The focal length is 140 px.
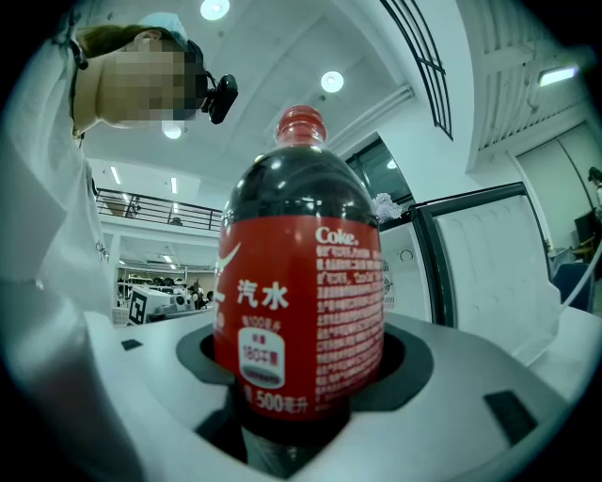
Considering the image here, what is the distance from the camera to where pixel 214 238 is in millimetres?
3843

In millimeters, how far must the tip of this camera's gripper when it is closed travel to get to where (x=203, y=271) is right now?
5797

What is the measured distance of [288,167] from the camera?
0.06 metres

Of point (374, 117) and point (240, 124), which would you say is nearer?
point (374, 117)

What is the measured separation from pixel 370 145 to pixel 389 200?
4.38 metres

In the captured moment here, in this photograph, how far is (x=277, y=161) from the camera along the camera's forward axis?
6.7 centimetres

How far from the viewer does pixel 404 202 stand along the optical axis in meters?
2.88

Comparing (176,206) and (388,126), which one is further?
(176,206)

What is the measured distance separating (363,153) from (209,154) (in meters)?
4.77

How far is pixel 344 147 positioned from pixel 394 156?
1551mm

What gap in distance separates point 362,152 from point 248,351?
15.796ft

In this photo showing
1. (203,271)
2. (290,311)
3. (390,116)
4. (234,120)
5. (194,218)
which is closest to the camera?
(290,311)

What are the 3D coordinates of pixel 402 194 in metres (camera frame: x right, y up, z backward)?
(2.380, 1.013, -2.902)

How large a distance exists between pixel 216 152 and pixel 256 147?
1.31m

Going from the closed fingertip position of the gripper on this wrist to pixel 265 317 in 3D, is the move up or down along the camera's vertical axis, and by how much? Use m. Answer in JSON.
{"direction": "up", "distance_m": 0.024}

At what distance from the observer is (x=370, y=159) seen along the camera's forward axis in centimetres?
351.8

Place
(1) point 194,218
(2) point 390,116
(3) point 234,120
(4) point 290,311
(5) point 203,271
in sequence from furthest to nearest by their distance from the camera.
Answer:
(5) point 203,271 > (1) point 194,218 > (3) point 234,120 > (2) point 390,116 > (4) point 290,311

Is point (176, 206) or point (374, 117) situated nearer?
point (374, 117)

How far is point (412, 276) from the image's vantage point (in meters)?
0.42

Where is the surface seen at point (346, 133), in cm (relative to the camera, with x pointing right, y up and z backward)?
(125.0, 290.2, -336.8)

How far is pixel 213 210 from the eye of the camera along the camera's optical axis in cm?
415.1

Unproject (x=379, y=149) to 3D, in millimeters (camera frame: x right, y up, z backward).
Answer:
(2132, 2412, -3263)

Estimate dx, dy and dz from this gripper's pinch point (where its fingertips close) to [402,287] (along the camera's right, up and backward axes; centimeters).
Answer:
(37.6, -13.3, -33.9)

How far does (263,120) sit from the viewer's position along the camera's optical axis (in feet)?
10.75

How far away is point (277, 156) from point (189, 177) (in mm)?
5327

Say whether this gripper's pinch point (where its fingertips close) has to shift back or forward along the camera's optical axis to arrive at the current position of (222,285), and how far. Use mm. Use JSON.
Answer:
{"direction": "back", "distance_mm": 51}

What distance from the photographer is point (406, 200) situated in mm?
2829
